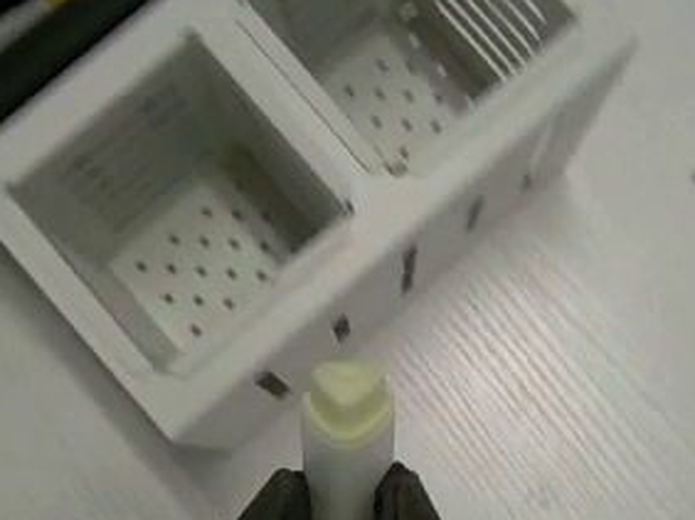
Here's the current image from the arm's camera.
Operator: Is the gap between the camera and the point at [649, 227] smaller than 300 mm?
a: No b: Yes
Robot: a
Operator: Pick the farther one: the point at [321, 321] or the point at [644, 11].
a: the point at [644, 11] b: the point at [321, 321]
Robot: a
Operator: From where this photo was taken, how far away is the point at [553, 343]?
a: 410 mm b: 265 mm
Robot: a
Operator: Range to the point at [612, 230]?
a: 420 mm b: 624 mm
Robot: a
Operator: Would you say the point at [666, 112] sits under 1000 mm away from the camera?
a: No b: Yes
Robot: b
Operator: Is the point at [16, 518] more distant from the camera than 310 mm?
a: Yes b: No
Robot: a
